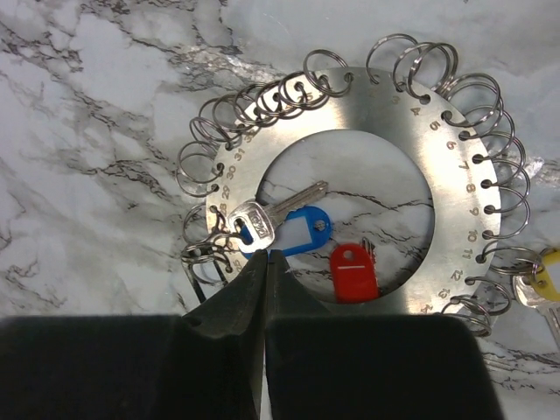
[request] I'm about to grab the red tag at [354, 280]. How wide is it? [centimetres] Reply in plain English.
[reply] The real-world width of the red tag at [354, 280] is close to 2.1 centimetres.
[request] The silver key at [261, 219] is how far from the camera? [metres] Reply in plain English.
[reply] In this image, the depth of the silver key at [261, 219] is roughly 0.178 metres.
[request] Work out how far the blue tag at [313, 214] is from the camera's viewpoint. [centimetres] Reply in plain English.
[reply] From the viewpoint of this photo, the blue tag at [313, 214] is 17.3 centimetres away.
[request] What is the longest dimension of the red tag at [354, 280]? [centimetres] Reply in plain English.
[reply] The overall length of the red tag at [354, 280] works out to 3.1 centimetres.
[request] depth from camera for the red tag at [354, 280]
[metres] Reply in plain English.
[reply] The red tag at [354, 280] appears at a camera distance of 0.173 metres.
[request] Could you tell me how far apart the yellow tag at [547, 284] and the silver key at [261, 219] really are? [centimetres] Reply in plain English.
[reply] The segment joining the yellow tag at [547, 284] and the silver key at [261, 219] has a length of 13.5 centimetres.
